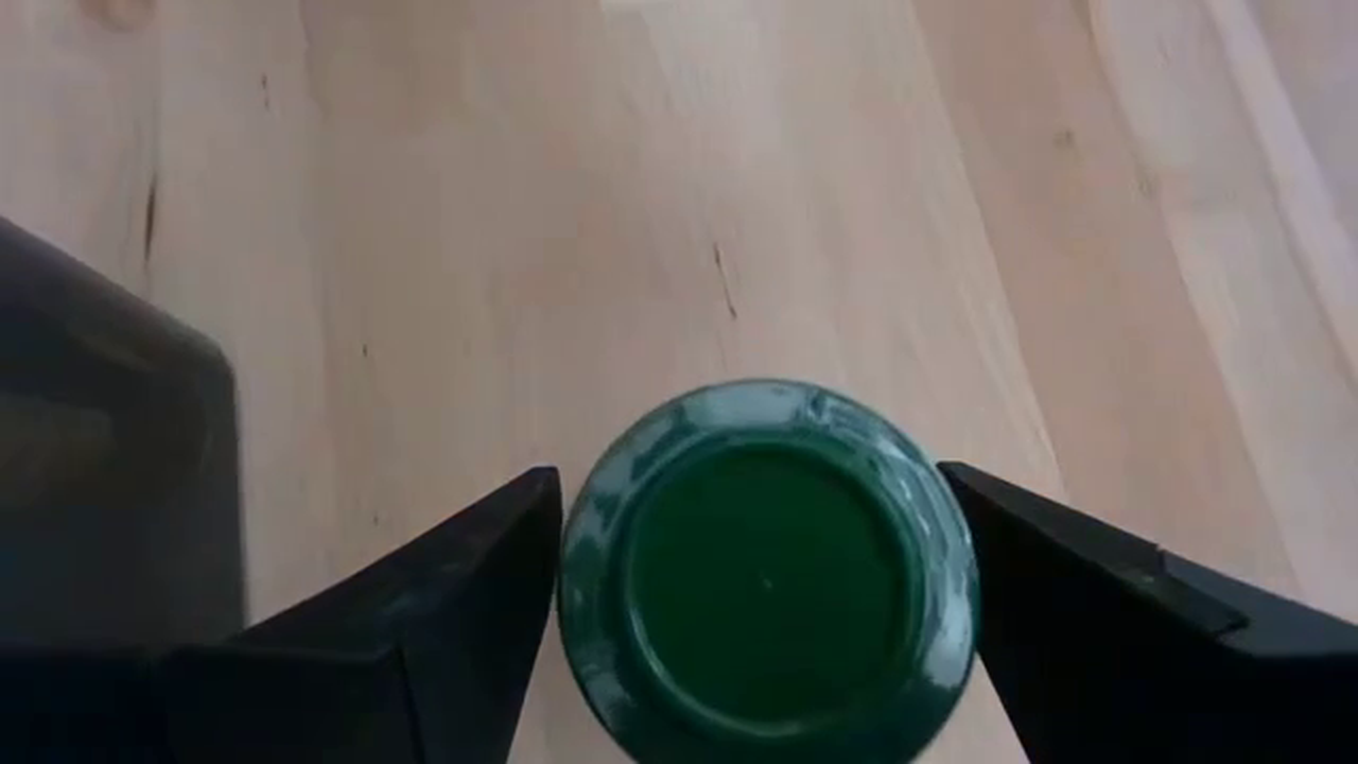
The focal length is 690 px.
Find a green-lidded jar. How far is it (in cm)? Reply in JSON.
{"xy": [771, 605], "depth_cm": 7.2}
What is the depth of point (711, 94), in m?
0.205
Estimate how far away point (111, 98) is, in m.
0.217
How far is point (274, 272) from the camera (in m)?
0.201
